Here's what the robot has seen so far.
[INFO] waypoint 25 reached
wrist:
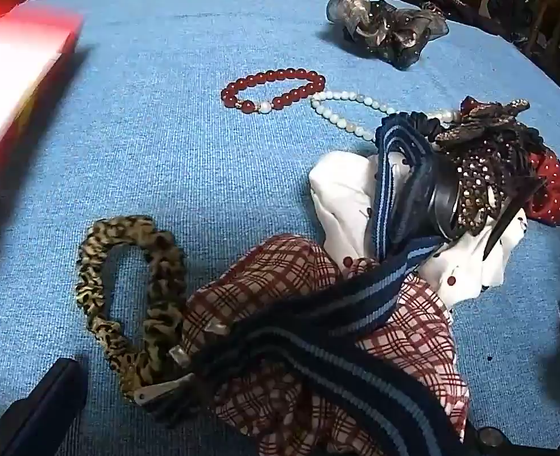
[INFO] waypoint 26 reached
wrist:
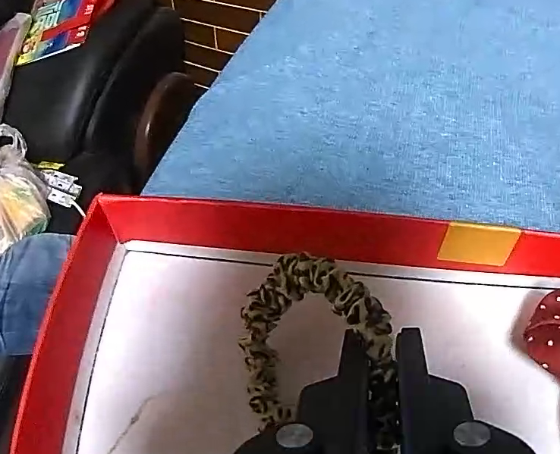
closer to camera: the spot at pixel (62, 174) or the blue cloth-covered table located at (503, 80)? the blue cloth-covered table located at (503, 80)
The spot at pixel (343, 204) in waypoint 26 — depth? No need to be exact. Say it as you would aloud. seven inches
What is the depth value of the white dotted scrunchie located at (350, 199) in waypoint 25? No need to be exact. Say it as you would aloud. five inches
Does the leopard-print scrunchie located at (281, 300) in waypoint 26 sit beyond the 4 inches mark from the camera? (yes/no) yes
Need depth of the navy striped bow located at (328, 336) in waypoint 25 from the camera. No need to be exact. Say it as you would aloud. three inches
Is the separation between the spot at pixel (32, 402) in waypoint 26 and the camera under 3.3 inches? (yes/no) no
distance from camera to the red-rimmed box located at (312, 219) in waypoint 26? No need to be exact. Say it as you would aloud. six inches
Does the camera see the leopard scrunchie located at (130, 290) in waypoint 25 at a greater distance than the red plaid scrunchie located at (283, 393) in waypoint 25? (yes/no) yes
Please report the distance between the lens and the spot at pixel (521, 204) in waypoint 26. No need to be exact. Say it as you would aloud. seven inches
